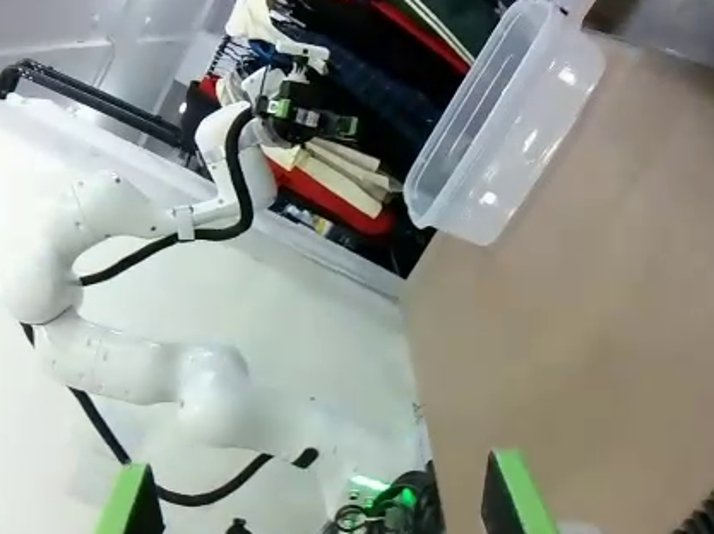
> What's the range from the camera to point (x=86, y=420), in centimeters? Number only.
213.9
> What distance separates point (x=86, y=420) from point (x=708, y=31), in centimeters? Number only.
229.1
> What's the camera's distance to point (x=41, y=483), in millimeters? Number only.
2263
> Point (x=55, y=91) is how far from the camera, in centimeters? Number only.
210.8
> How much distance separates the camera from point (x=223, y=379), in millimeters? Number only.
915
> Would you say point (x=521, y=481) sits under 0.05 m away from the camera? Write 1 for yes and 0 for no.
0
